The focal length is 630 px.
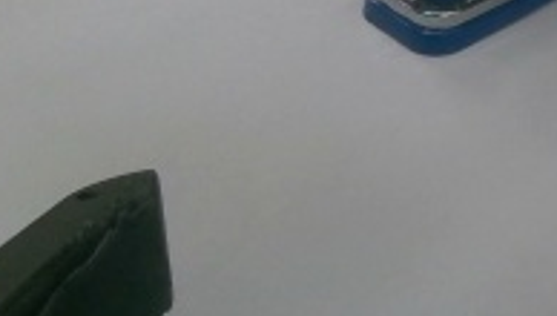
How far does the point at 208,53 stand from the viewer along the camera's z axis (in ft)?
0.917

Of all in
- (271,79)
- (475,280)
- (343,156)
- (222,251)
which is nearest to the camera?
(475,280)

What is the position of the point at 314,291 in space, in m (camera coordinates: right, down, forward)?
(0.011, 0.038, 0.180)

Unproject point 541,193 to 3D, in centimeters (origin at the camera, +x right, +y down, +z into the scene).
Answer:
(8.4, 1.2, 18.9)

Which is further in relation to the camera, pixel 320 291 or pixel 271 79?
pixel 271 79

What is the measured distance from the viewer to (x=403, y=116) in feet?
0.748

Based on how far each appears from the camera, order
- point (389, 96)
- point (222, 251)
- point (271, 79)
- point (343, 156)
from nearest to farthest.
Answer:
point (222, 251) < point (343, 156) < point (389, 96) < point (271, 79)

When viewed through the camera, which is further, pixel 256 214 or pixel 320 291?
pixel 256 214

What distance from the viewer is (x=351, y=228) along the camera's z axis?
0.194m

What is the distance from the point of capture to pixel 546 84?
0.227 meters

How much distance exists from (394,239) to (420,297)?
0.022m

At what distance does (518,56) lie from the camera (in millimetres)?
243

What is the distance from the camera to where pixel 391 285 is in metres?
0.176

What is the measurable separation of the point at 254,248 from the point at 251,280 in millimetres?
12

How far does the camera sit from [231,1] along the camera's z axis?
0.310 metres

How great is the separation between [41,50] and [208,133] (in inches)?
4.27

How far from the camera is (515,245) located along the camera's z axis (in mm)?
177

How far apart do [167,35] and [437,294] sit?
18.2 centimetres

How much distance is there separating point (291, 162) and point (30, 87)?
0.127 m

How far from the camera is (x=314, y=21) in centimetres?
28.6

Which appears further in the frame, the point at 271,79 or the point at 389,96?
the point at 271,79

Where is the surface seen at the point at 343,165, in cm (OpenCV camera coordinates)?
(2.3, 0.2, 21.5)

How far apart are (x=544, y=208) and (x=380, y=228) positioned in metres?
0.052
